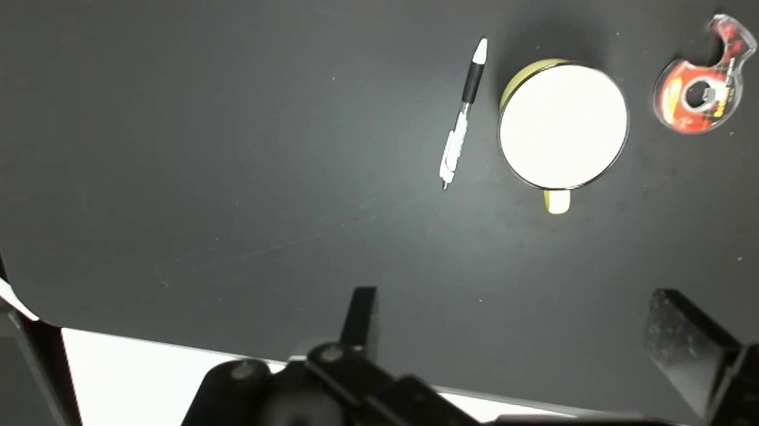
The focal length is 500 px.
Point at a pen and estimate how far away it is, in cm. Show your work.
Pixel: (478, 60)
Endpoints: (442, 186), (483, 37)
Apparent size = √((483 - 442)² + (186 - 37)²) = 155 px
Real size ≈ 13.7 cm
Distance from the camera = focal length · real size / apparent size = 500 · 13.7 / 155 = 44.2 cm
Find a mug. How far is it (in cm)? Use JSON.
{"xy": [564, 114], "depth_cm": 36.6}
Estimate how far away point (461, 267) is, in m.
0.527
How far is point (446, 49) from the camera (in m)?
0.435
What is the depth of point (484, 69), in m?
0.439
